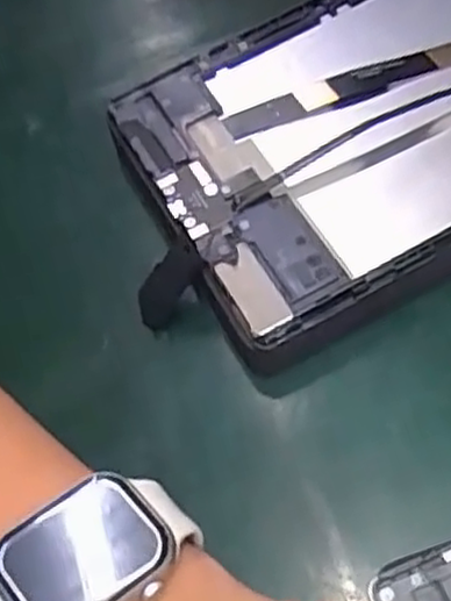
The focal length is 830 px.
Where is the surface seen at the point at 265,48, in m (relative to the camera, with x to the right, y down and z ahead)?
(0.019, -0.116, 0.388)

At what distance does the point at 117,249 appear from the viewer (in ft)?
1.24

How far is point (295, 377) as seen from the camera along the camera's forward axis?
1.081 ft

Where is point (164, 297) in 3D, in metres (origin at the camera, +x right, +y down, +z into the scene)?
(-0.025, -0.001, 0.344)

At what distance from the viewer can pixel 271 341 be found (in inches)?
12.21

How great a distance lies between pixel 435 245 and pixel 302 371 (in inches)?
2.81

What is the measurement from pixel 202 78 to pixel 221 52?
1.5 cm

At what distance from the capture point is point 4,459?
0.866ft

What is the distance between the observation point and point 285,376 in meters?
0.33

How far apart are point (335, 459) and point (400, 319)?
0.06 m

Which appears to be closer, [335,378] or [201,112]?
[335,378]

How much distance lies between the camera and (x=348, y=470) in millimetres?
308

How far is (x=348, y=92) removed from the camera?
0.36 meters

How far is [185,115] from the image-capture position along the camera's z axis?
0.37 meters

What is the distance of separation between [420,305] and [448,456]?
6.0 centimetres

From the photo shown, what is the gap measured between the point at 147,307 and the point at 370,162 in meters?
0.12

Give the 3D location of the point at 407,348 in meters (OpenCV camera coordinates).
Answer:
(0.072, 0.019, 0.322)

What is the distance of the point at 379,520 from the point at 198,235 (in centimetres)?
13.2

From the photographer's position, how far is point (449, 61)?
1.199 ft
